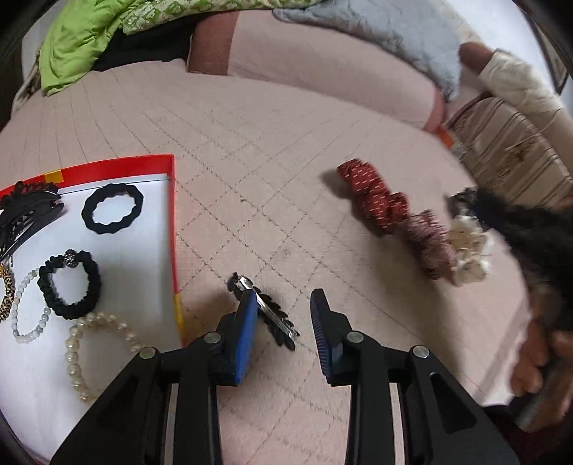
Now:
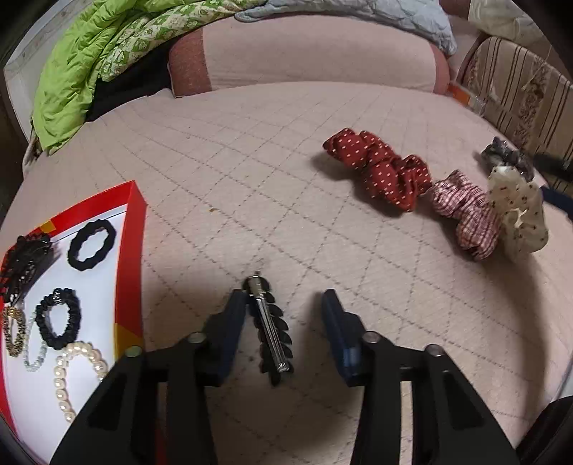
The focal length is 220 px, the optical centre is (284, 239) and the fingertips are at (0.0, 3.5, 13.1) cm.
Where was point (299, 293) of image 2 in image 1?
[312, 280]
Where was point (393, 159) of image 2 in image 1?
[386, 192]
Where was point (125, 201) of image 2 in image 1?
[159, 172]
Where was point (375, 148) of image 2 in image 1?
[377, 182]
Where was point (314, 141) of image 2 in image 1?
[324, 158]
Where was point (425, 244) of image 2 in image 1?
[397, 261]
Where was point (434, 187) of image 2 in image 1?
[410, 220]
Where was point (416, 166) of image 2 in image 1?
[401, 201]
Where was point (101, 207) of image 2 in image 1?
[129, 171]
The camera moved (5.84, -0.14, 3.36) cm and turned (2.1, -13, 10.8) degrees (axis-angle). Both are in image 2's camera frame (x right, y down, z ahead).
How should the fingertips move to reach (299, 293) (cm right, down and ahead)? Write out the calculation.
Match in image 1: (312, 280)
Lens distortion: small
Without the rotation = (312, 280) rotated by (-2.1, 13, -10.8) degrees = (374, 280)
Parallax in x = 374 - 299 = 75 px
Pixels from centre = 374 - 284 = 90 px
Depth = (focal length · move right - pixels from centre · move ahead) / parallax = (220 · 5.84 - 90 · 3.36) / 75 = (1284.8 - 302.4) / 75 = 982.4 / 75 = 13.1 cm
Right of the camera = (x - centre x) · depth / focal length = (299 - 284) · 13.1 / 220 = 0.9 cm
Down from the camera = (y - centre y) · depth / focal length = (293 - 239) · 13.1 / 220 = 3.2 cm
Offset = (right, down, depth) - fingertips = (0.9, 3.2, 13.1) - (0.0, 3.5, 13.1) = (0.9, -0.3, 0.0) cm
If I closed now, would that point be between the fingertips? yes
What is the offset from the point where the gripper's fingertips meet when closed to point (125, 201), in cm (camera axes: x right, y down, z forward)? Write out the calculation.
Match in image 1: (159, 172)
Lens distortion: too large to triangulate
Estimated depth ≈ 15.9 cm
Right of the camera ≈ -14.4 cm
Down from the camera ≈ -3.4 cm
Offset = (right, down, depth) - fingertips = (-14.4, -3.4, 15.9) - (0.0, 3.5, 13.1) = (-14.4, -6.9, 2.8) cm
If I closed now, would that point be between the fingertips? no
